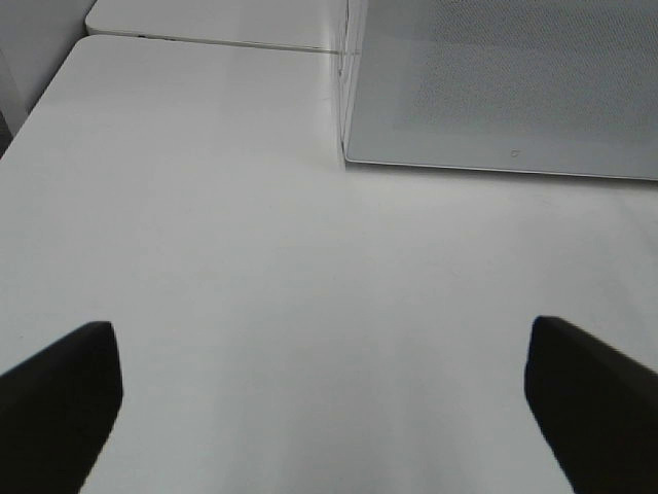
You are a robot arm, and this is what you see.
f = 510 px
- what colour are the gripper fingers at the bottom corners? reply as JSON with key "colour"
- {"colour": "black"}
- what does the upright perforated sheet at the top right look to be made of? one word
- metal
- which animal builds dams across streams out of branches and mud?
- a beaver
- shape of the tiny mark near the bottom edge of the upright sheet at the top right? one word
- oval
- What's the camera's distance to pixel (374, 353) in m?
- approximately 0.395 meters
